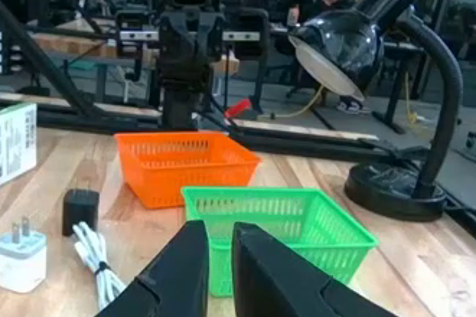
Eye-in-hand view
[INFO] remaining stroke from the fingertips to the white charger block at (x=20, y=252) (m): 0.218
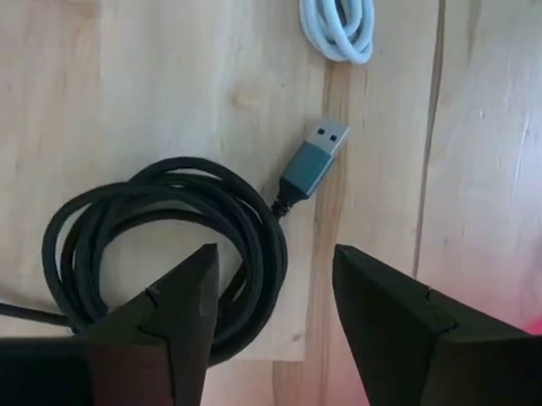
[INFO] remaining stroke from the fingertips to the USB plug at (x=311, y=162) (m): 0.041
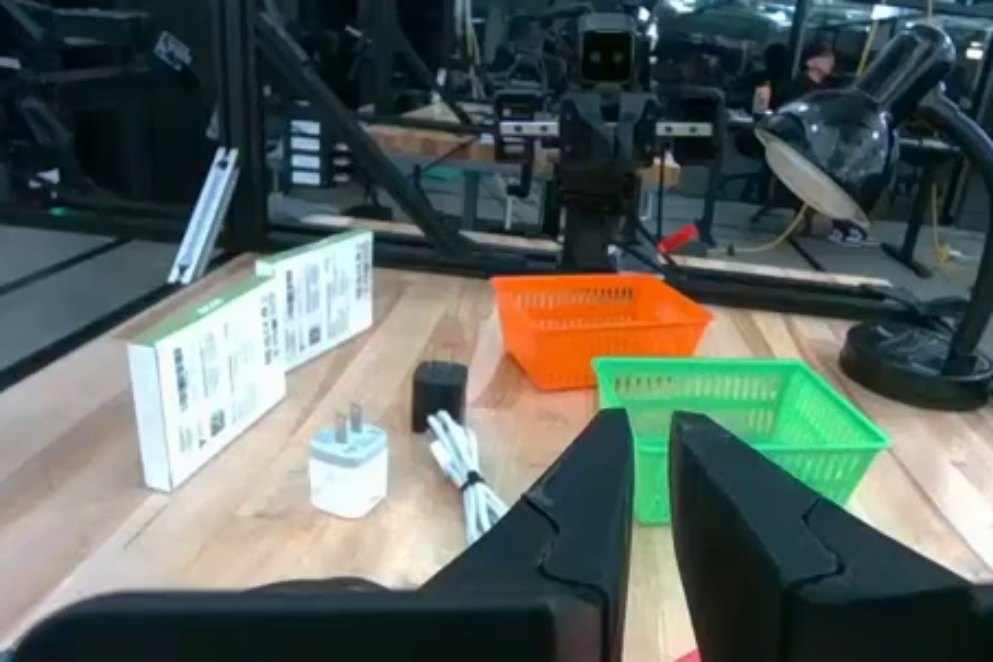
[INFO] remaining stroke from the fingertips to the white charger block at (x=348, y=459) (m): 0.218
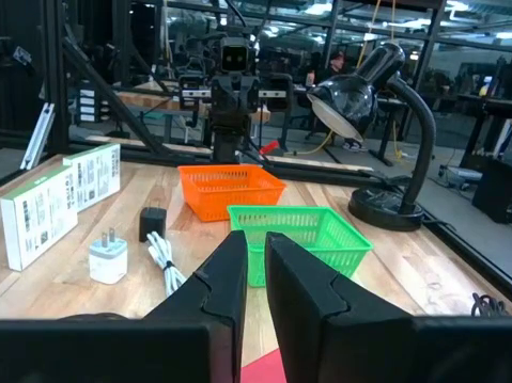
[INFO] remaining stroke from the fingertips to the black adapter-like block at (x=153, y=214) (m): 0.319
